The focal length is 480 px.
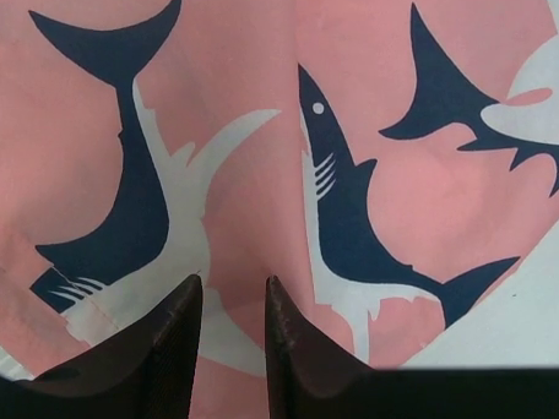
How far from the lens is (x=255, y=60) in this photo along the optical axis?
155mm

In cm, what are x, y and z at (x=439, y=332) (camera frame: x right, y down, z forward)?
(6.5, 5.0, 19.8)

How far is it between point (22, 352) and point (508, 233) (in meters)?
0.183

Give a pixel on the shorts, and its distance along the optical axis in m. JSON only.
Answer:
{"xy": [227, 93], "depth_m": 0.155}

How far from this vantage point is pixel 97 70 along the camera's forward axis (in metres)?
0.148

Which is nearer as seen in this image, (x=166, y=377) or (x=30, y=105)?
(x=166, y=377)

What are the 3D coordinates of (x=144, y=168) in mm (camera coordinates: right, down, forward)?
(-44, -13, 156)

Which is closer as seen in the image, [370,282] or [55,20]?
[55,20]

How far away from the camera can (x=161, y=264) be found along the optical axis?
16.1cm

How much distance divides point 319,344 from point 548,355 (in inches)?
8.79

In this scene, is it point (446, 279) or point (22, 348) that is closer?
point (22, 348)

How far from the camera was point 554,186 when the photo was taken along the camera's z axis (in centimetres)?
19.3

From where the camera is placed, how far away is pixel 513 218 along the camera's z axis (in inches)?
7.55

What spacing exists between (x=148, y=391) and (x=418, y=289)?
0.450ft

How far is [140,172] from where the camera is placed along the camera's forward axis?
0.156 metres

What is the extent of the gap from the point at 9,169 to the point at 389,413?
0.479 ft

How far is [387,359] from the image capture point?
196 millimetres

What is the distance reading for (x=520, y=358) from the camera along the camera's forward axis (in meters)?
0.252
